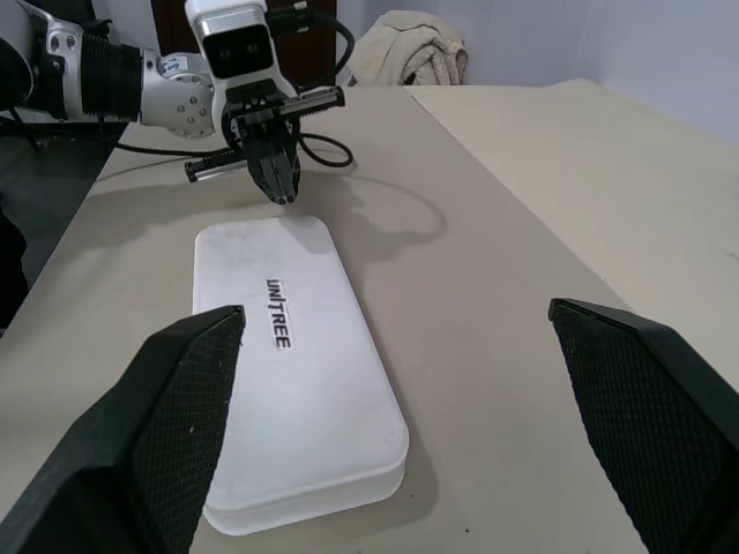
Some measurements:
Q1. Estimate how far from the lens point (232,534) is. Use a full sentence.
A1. Looking through the camera, point (232,534) is about 181 mm away.

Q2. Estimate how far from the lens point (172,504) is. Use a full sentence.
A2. Looking through the camera, point (172,504) is about 65 mm away.

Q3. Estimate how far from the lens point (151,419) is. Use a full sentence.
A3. Looking through the camera, point (151,419) is about 60 mm away.

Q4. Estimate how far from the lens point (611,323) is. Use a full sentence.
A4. Looking through the camera, point (611,323) is about 81 mm away.

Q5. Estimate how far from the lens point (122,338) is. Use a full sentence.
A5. Looking through the camera, point (122,338) is about 263 mm away.

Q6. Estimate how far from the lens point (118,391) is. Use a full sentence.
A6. Looking through the camera, point (118,391) is about 64 mm away.

